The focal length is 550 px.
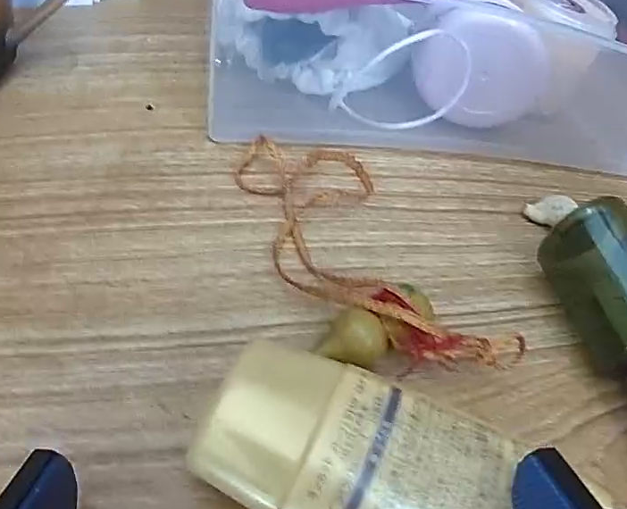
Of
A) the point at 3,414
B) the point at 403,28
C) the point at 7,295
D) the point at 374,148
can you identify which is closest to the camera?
the point at 3,414

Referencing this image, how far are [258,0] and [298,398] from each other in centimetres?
12.4

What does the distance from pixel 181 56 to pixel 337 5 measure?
113 millimetres

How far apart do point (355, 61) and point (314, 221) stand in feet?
0.200

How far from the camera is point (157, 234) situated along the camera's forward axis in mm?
177

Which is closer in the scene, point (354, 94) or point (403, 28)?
point (403, 28)

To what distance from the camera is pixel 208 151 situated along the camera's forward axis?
0.210 metres

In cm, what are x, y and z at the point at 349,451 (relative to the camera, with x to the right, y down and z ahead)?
(0.8, 4.2, 11.2)

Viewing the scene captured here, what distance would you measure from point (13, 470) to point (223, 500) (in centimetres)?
5.5

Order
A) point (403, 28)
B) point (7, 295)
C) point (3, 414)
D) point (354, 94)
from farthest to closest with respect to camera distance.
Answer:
1. point (354, 94)
2. point (403, 28)
3. point (7, 295)
4. point (3, 414)

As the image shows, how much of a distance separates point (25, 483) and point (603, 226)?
182 millimetres

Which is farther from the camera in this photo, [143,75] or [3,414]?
[143,75]

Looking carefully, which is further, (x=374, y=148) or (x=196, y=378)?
(x=374, y=148)

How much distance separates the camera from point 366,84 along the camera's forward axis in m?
0.201

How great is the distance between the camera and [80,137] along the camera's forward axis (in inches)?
7.99

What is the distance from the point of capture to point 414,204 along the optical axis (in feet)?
0.696

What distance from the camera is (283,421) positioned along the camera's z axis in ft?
0.375

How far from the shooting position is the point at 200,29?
27.8 cm

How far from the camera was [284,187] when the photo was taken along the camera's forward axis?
0.666 ft

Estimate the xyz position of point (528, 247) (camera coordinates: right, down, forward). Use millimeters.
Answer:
(87, -4, 210)

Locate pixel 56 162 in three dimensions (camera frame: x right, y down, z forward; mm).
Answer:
(-97, -36, 191)

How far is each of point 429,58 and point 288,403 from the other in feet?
0.462

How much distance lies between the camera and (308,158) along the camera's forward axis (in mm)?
217
